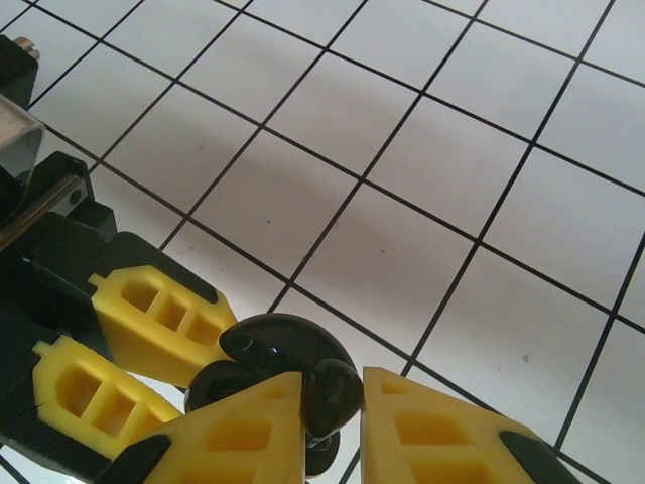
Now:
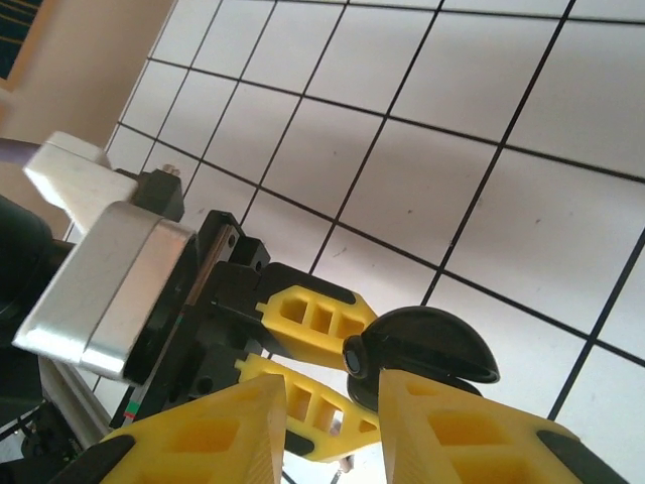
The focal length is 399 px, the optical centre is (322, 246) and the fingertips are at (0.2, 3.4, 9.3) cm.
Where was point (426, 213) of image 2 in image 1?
[285, 226]
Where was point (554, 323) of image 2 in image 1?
[384, 343]
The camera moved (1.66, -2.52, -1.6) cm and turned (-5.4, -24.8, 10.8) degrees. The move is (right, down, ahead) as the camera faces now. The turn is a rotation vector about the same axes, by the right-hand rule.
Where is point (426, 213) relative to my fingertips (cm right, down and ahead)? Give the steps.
Match in image 1: (285, 226)
Lens distortion: small
With the camera's turn undone = (285, 226) rotated by (5.4, 24.8, -10.8) degrees = (456, 176)
Parallax in y = 176 − 213 = -37 px
Pixels from centre = 176 − 246 = -70 px
Depth = (focal length × move down − pixels from centre × move ahead) / parallax = (399 × (-2.52) − (-70) × (-1.6)) / (-37) = (-1005.48 − 112) / (-37) = -1117.48 / (-37) = 30.2 cm
Right of the camera = (x − centre x) × depth / focal length = (426 − 322) × 30.2 / 399 = 7.9 cm
Down from the camera = (y − centre y) × depth / focal length = (213 − 246) × 30.2 / 399 = -2.5 cm
From the fingertips = (right, down, depth) − fingertips = (7.9, -2.5, 30.2) − (0.2, 3.4, 9.3) = (7.7, -5.9, 20.9) cm
Between the fingers? no
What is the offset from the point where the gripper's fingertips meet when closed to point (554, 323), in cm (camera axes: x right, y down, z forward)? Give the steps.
Match in image 1: (384, 343)
Lens distortion: small
With the camera's turn undone = (384, 343) rotated by (5.4, 24.8, -10.8) degrees = (601, 285)
Parallax in x = 601 − 554 = 47 px
Pixels from centre = 601 − 322 = 279 px
Depth = (focal length × move right − pixels from centre × move ahead) / parallax = (399 × 1.66 − 279 × (-1.6)) / 47 = (662.34 − (-446.4)) / 47 = 1108.74 / 47 = 23.6 cm
Right of the camera ≈ 13.9 cm
Down from the camera ≈ 4.6 cm
From the fingertips = (right, down, depth) − fingertips = (13.9, 4.6, 23.6) − (0.2, 3.4, 9.3) = (13.7, 1.2, 14.3) cm
Between the fingers? no
